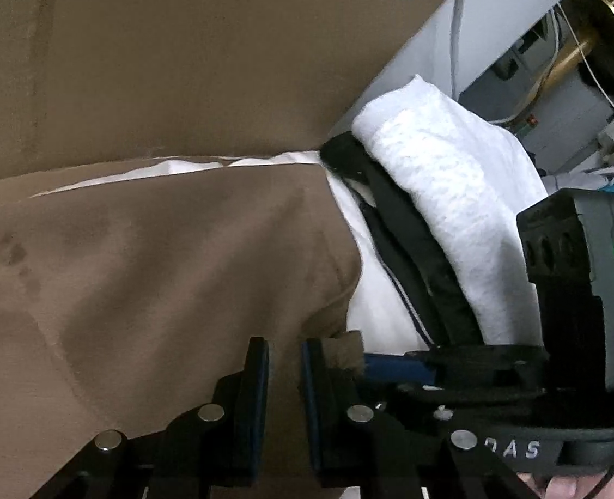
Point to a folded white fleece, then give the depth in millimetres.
(452,181), 190 millimetres
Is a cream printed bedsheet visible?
No
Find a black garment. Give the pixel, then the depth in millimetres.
(414,246), 212 millimetres
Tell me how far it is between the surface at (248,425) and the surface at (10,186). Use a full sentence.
Taking depth into account, the surface at (248,425) and the surface at (10,186) are 169 millimetres apart.
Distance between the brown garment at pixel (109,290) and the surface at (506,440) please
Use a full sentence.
Measured point to point, the brown garment at pixel (109,290) and the surface at (506,440) are 175 millimetres apart.
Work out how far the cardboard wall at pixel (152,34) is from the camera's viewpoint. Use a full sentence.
In this image, the depth of the cardboard wall at pixel (152,34) is roughly 104 millimetres.
